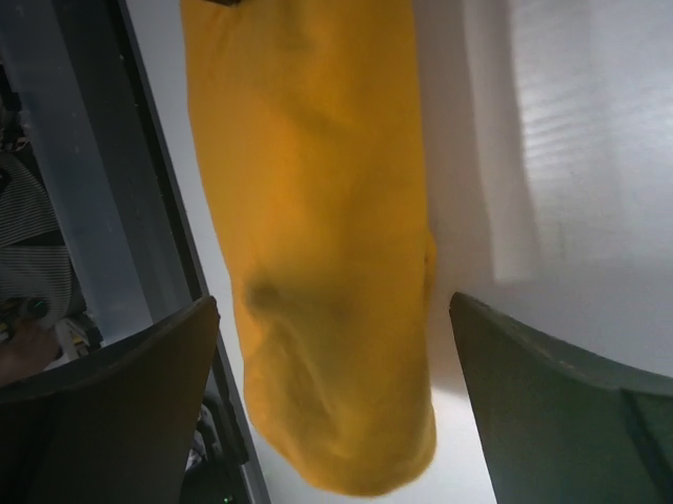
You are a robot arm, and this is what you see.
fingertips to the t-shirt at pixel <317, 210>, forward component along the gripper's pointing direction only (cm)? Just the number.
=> 0.5
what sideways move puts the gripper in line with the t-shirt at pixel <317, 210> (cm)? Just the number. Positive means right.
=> -0.5
